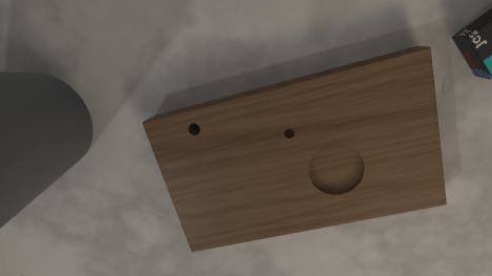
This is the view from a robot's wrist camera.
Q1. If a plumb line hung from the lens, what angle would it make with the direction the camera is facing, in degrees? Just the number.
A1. 17

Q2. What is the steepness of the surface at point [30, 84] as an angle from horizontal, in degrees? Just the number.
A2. 83

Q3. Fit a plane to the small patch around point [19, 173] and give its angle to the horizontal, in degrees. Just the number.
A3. 83

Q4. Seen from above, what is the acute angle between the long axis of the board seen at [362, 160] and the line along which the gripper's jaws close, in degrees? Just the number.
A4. 16

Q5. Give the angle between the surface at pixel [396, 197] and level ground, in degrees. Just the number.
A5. 0

